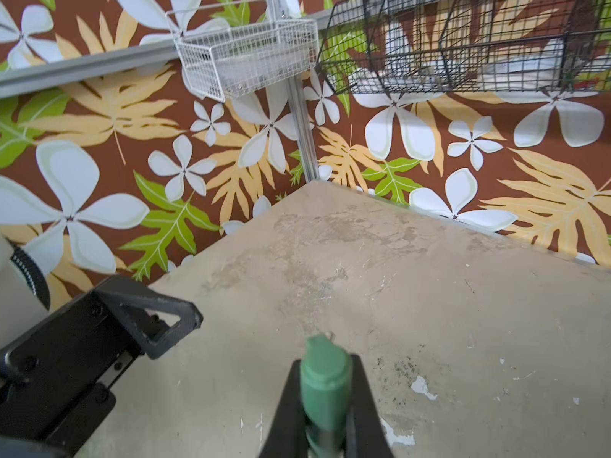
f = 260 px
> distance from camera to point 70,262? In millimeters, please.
553 mm.
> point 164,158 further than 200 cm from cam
No.
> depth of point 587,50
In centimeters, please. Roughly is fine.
29 cm.
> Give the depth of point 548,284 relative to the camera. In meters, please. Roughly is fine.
0.39 m.
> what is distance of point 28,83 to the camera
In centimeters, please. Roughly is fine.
43 cm.
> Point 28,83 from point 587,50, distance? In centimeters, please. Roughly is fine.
79 cm.
